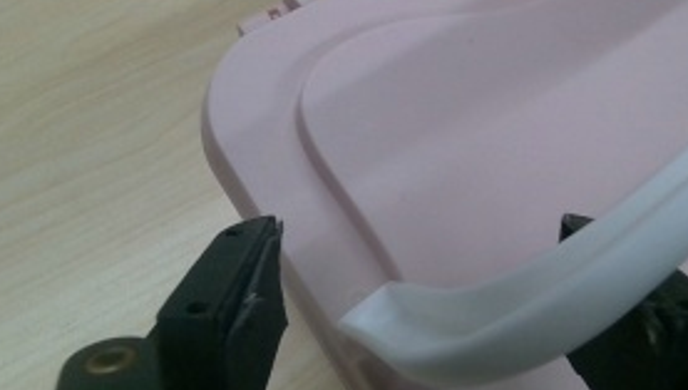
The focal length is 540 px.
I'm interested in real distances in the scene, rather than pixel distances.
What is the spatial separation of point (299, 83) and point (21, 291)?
19.8 centimetres

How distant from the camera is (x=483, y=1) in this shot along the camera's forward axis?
0.474 ft

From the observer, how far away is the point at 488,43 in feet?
0.460

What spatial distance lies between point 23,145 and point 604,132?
0.261 meters

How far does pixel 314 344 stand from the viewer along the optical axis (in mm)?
264

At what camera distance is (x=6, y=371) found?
9.68 inches

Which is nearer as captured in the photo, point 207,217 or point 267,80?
point 267,80

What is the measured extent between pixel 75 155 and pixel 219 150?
0.578 feet

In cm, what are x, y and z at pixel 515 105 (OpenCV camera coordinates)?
(4.4, -2.3, 13.8)

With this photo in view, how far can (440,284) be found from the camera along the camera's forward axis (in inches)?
4.91

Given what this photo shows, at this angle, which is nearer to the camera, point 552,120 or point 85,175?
point 552,120

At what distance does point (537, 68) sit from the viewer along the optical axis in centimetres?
14.1

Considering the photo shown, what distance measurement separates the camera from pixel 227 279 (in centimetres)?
7.9

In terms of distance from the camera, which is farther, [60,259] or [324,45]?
[60,259]

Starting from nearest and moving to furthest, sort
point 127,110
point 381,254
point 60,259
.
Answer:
point 381,254 < point 60,259 < point 127,110

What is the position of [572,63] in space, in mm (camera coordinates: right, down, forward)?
(61, -35, 142)

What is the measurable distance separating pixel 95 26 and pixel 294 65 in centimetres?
20.2

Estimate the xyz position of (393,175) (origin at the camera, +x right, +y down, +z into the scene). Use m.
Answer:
(0.012, -0.005, 0.129)

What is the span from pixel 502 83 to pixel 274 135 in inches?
2.36

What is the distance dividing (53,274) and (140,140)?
76 mm

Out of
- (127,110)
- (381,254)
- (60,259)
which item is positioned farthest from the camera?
(127,110)

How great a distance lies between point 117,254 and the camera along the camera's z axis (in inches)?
10.39

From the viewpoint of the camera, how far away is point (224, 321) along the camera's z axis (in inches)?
2.84
